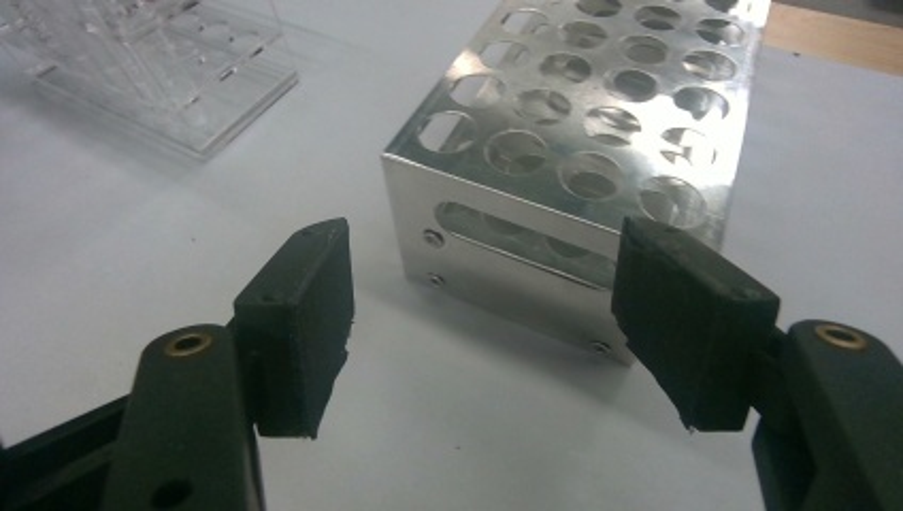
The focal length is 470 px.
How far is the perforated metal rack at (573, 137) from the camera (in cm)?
14.4
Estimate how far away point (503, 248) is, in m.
0.16
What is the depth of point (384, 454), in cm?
16.5
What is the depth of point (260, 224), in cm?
22.4
